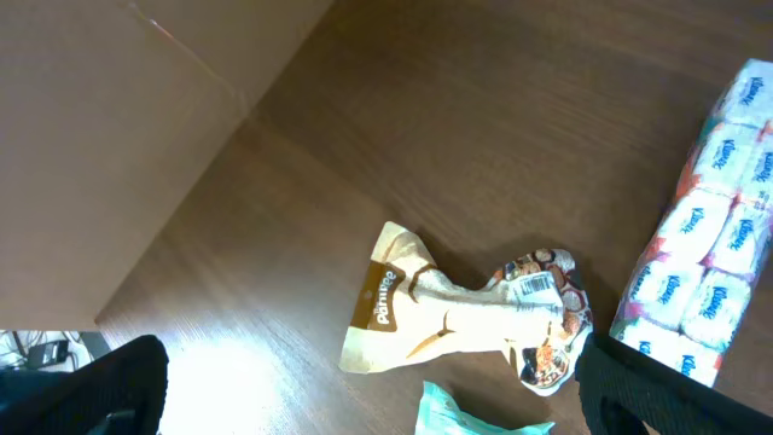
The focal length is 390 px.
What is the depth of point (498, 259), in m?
0.391
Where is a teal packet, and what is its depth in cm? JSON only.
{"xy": [433, 417], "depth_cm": 34.1}
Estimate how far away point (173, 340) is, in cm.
50.6
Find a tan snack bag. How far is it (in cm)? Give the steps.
Pixel: (423, 319)
Endpoints: (359, 295), (588, 332)
Size in pixels = √((588 - 359)² + (332 - 295)²) = 232 px
Real size ≈ 20.8 cm
Distance = focal length · real size / size in pixels = 390 · 20.8 / 232 = 35.0 cm
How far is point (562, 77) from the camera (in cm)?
42.3
